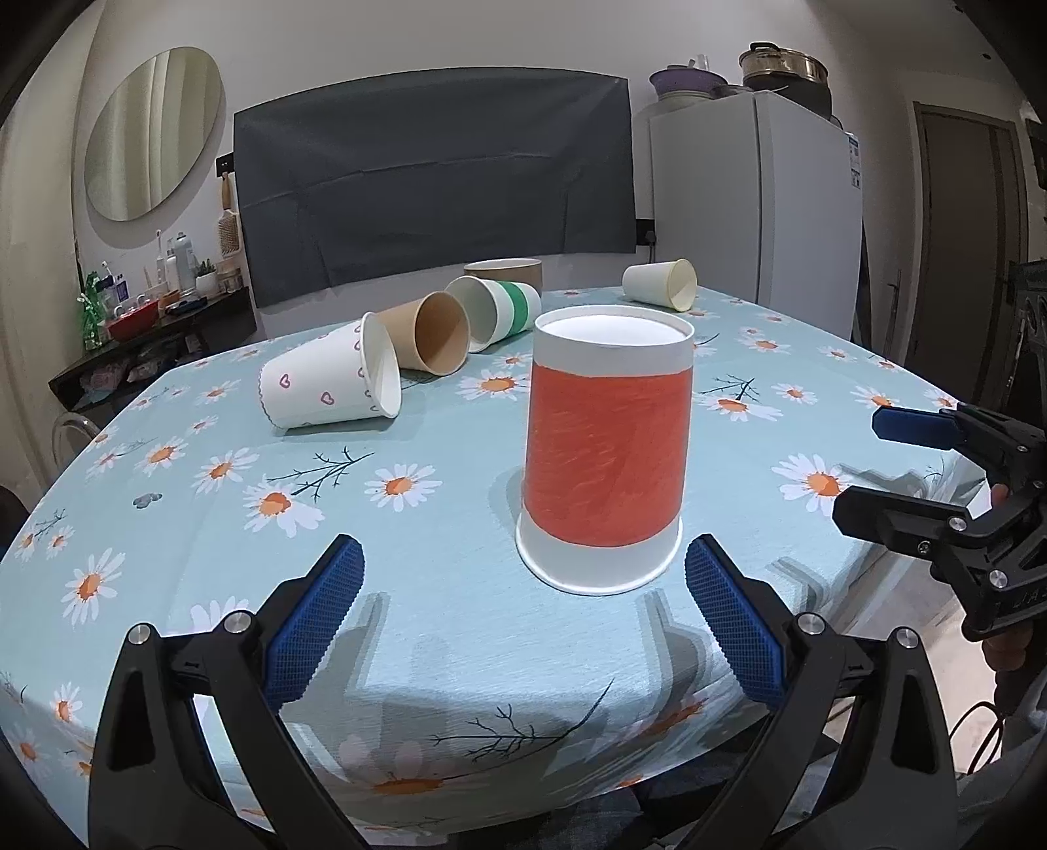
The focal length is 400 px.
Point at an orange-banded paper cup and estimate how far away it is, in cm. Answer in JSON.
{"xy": [608, 426], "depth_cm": 11.5}
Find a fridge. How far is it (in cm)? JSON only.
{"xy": [758, 184], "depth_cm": 69.3}
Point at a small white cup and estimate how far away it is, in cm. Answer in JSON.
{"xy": [667, 284], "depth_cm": 48.2}
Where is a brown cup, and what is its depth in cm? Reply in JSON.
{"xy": [426, 329], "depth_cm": 36.4}
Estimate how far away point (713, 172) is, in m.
0.816
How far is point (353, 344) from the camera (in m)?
0.230
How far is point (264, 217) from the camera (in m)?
0.829
